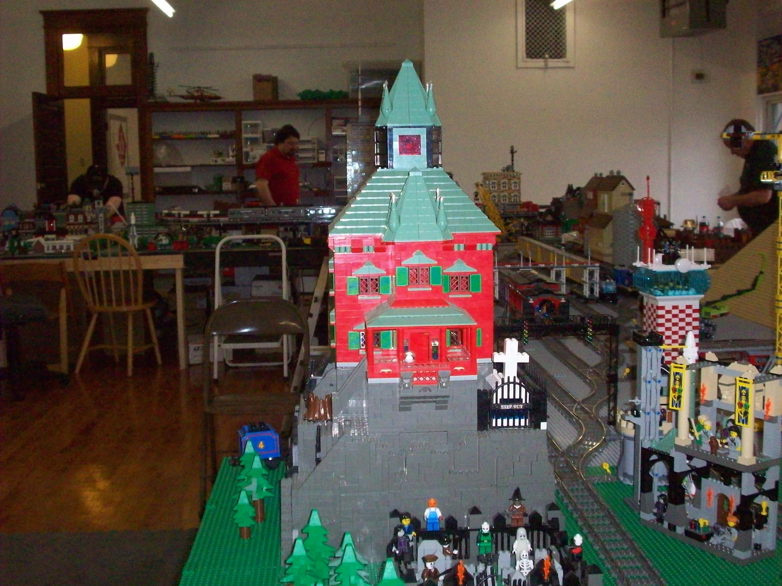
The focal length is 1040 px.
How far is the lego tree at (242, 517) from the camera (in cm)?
146.6
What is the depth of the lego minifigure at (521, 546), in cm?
132.5
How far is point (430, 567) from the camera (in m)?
1.26
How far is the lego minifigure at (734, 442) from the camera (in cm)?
135.3
